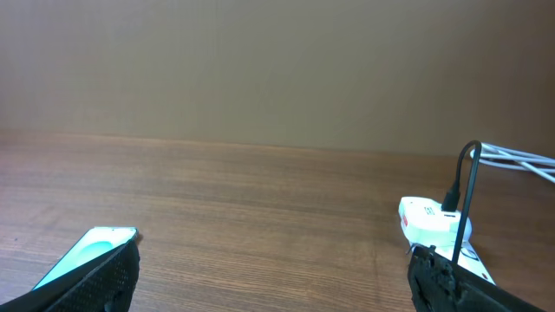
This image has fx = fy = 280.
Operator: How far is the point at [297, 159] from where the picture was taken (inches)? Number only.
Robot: 23.0
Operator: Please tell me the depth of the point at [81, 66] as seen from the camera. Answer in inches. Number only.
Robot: 25.1
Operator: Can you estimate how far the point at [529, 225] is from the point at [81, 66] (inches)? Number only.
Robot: 35.1
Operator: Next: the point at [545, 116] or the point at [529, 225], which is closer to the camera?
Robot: point at [529, 225]
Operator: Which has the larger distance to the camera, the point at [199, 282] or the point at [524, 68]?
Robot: point at [524, 68]
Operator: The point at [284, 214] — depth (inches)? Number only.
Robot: 16.5
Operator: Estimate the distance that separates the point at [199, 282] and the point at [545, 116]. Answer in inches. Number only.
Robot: 26.9
